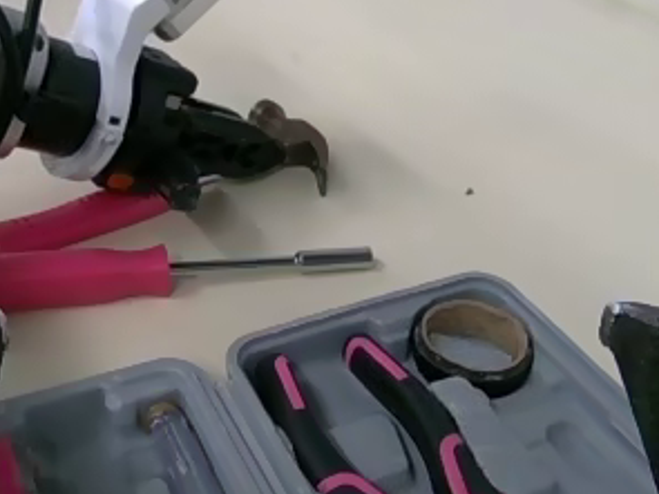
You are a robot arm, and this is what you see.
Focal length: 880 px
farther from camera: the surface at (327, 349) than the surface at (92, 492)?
Yep.
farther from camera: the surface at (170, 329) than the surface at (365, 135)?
Nope.
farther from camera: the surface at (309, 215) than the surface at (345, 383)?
Yep.
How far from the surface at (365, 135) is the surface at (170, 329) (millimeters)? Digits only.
183
